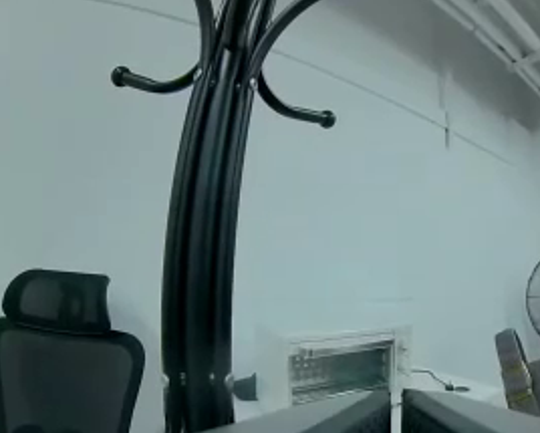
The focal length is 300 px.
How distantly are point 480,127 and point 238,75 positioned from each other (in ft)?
7.66

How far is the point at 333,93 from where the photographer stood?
58.83 inches

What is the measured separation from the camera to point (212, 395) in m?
0.23

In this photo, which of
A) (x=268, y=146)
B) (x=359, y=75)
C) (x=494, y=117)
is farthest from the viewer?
(x=494, y=117)

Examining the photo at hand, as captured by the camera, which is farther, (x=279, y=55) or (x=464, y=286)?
(x=464, y=286)

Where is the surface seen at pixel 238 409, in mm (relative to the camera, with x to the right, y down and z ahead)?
(-137, 605, 914)

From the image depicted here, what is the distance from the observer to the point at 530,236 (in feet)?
6.36

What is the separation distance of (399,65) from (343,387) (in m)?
1.81

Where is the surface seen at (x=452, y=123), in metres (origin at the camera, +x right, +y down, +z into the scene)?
(1.186, -0.673, 1.784)

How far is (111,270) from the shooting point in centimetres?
110.5

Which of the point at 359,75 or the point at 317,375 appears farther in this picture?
the point at 359,75

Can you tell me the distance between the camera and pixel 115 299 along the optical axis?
3.593 feet

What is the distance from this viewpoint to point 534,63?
156.2 centimetres

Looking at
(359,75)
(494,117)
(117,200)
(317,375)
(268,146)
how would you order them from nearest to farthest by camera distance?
(317,375) < (117,200) < (268,146) < (359,75) < (494,117)

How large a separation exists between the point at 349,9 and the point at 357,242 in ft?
4.54

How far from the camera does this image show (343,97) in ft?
4.95

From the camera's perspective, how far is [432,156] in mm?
1667

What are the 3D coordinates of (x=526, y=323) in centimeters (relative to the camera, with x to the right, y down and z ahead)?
(202.8, 89.3, 178.3)

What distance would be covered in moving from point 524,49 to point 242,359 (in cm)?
258.7

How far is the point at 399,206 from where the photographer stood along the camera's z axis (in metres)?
1.53

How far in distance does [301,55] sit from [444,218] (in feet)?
4.02

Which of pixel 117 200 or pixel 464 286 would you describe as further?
pixel 464 286

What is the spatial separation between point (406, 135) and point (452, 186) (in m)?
0.47
